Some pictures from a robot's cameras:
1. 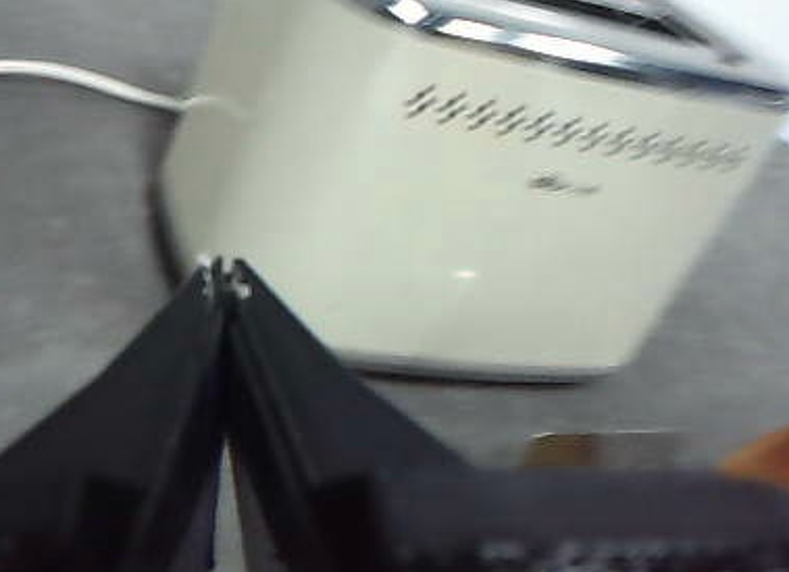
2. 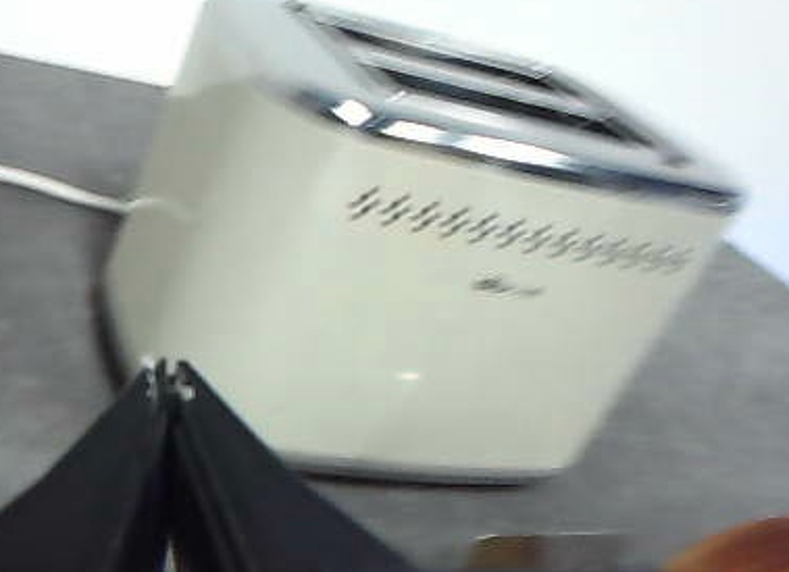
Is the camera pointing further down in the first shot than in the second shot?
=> yes
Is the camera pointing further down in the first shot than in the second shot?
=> yes
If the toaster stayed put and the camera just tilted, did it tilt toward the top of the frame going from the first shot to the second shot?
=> yes
